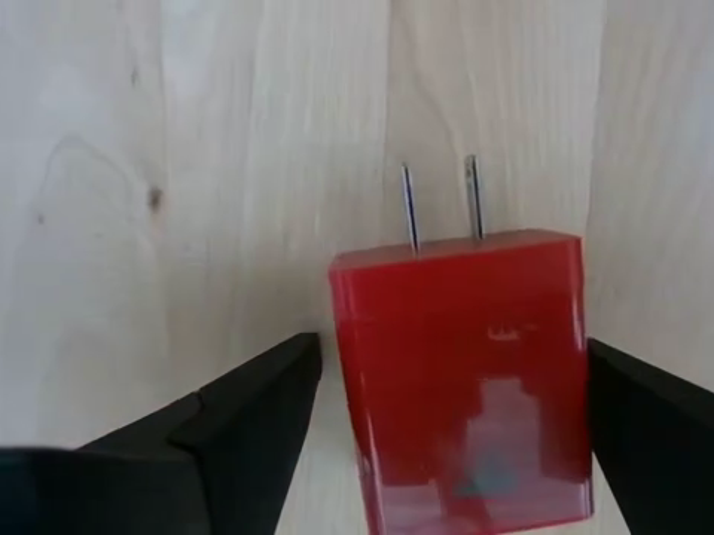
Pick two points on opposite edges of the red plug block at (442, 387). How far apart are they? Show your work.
Physical size ≈ 4.3 cm
Edge pixels: (347, 397), (586, 374)
Size in the image = sqrt((586 - 347)^2 + (397 - 374)^2) = 240 px
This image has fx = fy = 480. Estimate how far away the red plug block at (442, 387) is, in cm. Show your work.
Distance from the camera = focal length * physical size / size in the image = 480 * 4.3 / 240 = 8.6 cm
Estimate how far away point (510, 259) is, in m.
0.082
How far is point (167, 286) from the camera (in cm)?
10.4
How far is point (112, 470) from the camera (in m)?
0.043
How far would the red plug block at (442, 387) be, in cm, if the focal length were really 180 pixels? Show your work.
Distance from the camera = focal length * physical size / size in the image = 180 * 4.3 / 240 = 3.2 cm
